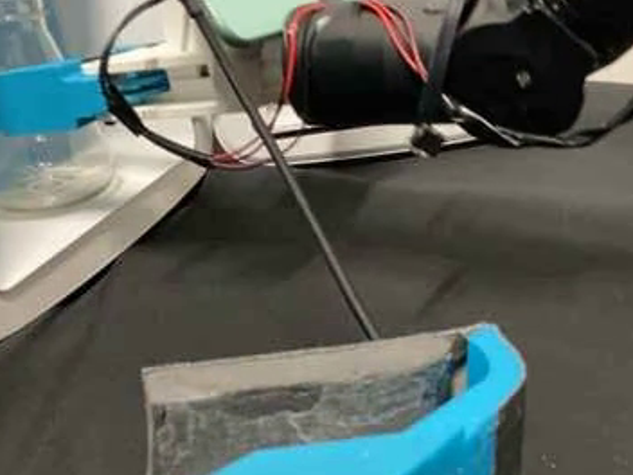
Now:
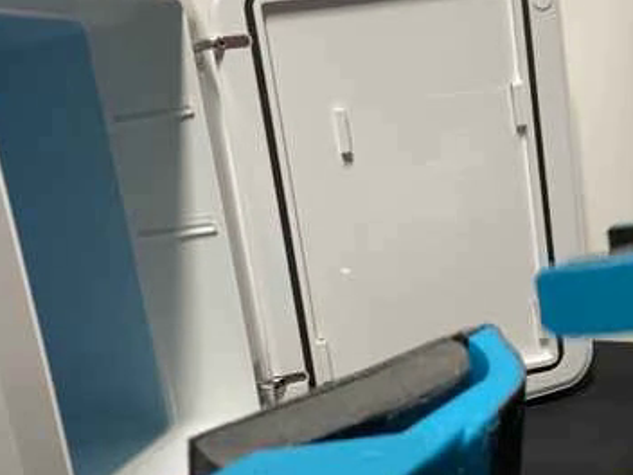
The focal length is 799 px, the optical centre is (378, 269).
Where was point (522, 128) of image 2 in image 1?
out of view
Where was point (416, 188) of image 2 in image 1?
out of view
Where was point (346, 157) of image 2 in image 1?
out of view
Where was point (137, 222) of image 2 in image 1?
out of view
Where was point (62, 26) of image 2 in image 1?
out of view
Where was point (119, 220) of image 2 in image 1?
out of view
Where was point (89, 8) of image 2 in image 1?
out of view
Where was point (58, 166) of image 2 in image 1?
out of view
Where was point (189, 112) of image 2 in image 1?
out of view
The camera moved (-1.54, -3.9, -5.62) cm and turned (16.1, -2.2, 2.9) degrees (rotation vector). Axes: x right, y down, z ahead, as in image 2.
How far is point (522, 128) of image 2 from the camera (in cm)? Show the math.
In image 1: out of view, so can't triangulate
Depth by eye ≈ 59.9 cm
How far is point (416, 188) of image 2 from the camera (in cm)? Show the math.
In image 1: out of view, so can't triangulate
Depth by eye ≈ 59.9 cm
